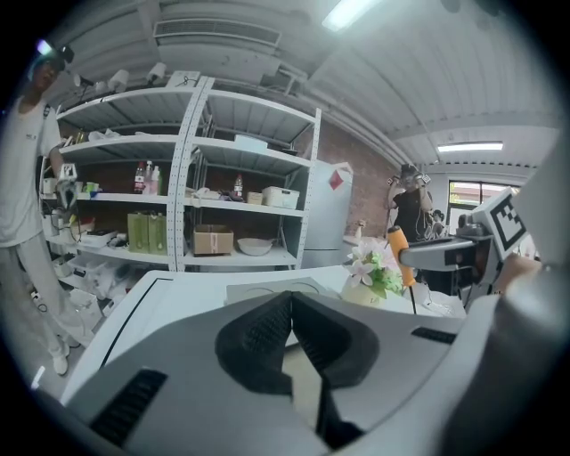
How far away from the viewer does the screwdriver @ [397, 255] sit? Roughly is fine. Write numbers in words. Sixteen centimetres
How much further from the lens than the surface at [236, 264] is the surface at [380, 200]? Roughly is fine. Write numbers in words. One hundred fifty-two centimetres
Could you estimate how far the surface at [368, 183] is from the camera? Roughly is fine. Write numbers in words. Two hundred twenty-seven centimetres
